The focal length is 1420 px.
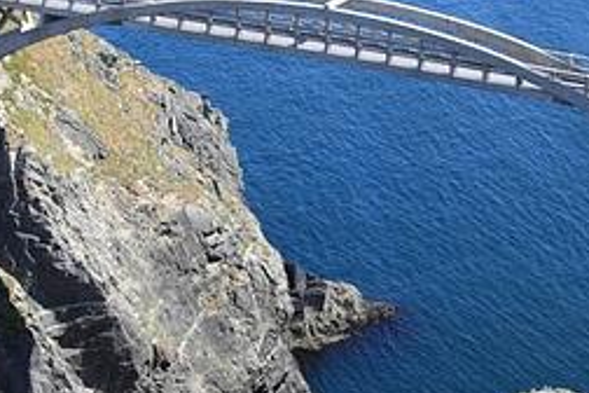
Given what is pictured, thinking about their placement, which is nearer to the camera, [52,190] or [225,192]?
[52,190]

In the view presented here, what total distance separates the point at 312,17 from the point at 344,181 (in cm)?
2551

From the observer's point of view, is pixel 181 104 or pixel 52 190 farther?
pixel 181 104

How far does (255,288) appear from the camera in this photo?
194 feet

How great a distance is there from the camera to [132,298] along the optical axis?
175 feet

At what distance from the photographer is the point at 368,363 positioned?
61219 mm

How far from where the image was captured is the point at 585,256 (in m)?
66.2

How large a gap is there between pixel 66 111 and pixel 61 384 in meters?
11.8

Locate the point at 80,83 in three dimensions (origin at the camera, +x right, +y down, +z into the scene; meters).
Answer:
(-9.13, -4.85, 60.93)

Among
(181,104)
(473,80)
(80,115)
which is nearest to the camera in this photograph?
(473,80)

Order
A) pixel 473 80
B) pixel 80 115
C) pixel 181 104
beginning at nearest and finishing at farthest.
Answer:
pixel 473 80 → pixel 80 115 → pixel 181 104

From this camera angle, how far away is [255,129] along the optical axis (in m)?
79.0

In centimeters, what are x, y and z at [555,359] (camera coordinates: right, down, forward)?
(1081, 672, 5941)

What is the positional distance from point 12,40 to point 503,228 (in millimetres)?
26943

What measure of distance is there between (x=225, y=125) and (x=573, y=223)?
58.2ft

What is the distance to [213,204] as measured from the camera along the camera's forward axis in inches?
2393

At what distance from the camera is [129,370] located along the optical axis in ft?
172

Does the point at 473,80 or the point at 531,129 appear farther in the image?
the point at 531,129

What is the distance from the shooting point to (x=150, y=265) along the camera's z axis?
5508cm

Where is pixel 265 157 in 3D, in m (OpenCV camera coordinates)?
(-1.55, -2.06, 76.07)

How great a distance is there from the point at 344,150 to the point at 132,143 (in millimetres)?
19664

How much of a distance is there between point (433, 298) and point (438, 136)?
16.3 meters

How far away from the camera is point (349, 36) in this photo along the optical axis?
166 ft
